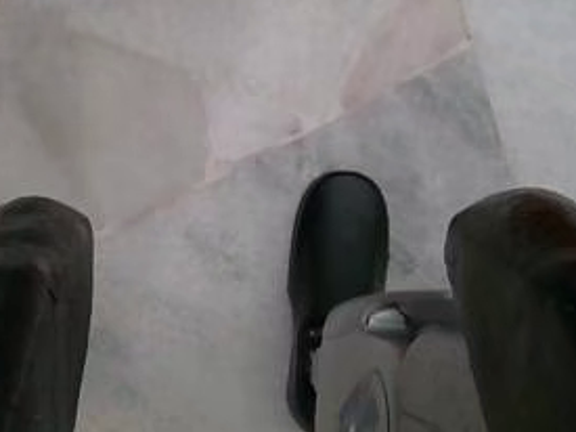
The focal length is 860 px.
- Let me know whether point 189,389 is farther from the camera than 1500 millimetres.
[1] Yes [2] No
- 2
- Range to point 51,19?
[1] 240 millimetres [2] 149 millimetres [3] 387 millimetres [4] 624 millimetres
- 4
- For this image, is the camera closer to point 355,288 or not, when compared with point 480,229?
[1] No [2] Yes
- 1
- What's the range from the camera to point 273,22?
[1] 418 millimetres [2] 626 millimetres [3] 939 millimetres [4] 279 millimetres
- 2
